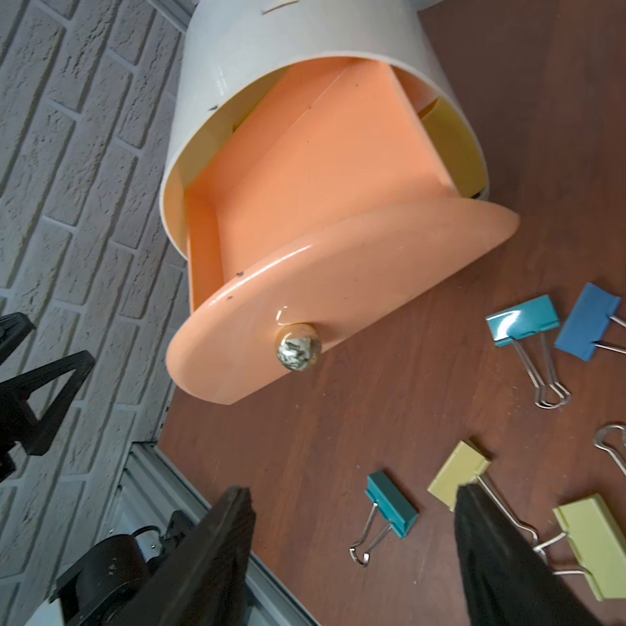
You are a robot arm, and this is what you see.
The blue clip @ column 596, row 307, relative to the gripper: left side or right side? Right
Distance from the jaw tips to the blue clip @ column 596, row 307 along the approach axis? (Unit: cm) 17.4 centimetres
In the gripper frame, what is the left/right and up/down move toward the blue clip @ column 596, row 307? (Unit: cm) Right: 17.8 centimetres, down: 2.9 centimetres
